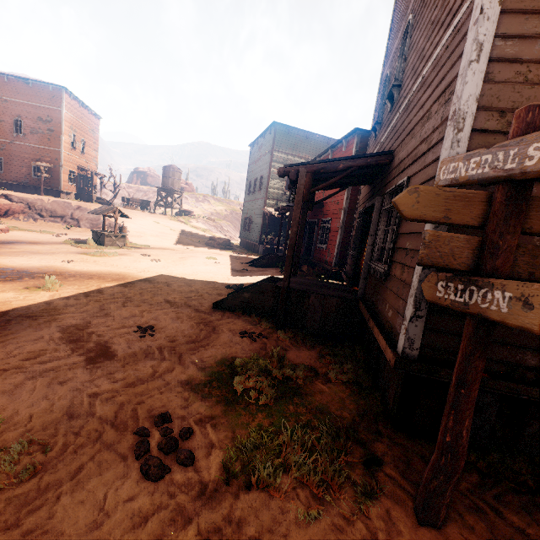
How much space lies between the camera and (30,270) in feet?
27.4

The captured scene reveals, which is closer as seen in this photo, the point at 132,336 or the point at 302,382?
the point at 302,382

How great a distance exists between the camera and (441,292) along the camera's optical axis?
2301 millimetres

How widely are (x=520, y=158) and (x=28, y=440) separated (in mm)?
4664

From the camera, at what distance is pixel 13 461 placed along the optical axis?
7.70ft

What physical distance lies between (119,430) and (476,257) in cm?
370

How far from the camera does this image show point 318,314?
6301 millimetres

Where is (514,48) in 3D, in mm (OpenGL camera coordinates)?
(2368, 2147, -2617)

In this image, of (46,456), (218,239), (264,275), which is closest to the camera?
(46,456)

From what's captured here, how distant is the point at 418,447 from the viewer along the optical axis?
10.1ft

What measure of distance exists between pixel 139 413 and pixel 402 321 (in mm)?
3261

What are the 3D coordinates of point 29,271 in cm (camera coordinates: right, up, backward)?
(-735, -4, -824)

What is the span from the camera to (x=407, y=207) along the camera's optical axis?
2143 millimetres

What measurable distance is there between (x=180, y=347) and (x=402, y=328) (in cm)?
361

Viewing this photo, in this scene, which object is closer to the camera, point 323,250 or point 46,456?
point 46,456

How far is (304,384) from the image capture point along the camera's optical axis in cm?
411

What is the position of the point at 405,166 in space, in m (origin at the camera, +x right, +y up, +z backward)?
(2.22, 1.69, -4.42)

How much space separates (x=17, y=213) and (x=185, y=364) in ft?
91.3

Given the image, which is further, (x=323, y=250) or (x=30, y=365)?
(x=323, y=250)

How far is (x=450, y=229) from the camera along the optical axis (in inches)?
114

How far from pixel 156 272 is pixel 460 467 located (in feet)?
34.9

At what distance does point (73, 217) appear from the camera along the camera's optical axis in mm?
23422

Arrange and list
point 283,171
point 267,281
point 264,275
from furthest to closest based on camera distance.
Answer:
point 264,275 > point 267,281 > point 283,171
